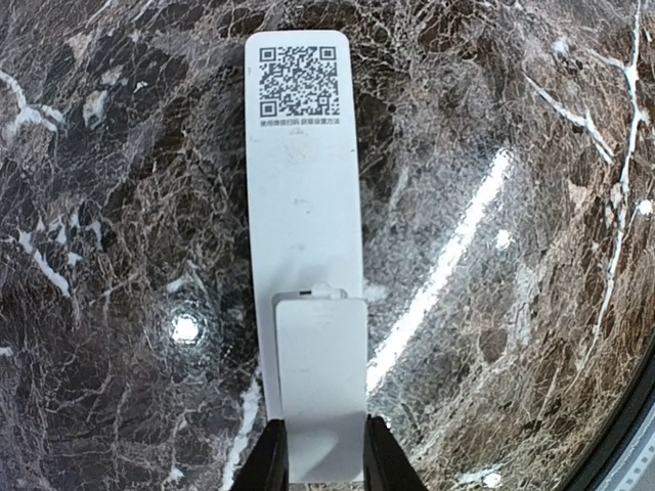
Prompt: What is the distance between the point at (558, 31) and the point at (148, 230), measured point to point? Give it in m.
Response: approx 0.221 m

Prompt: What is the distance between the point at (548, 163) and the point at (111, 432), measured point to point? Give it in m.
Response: approx 0.240 m

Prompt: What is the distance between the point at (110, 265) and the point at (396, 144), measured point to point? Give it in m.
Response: approx 0.123 m

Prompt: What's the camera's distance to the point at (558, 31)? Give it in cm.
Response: Close to 13.2 cm.

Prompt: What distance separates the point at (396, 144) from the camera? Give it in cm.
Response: Looks like 13.0 cm.

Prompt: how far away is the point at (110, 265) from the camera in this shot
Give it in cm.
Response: Close to 12.4 cm.

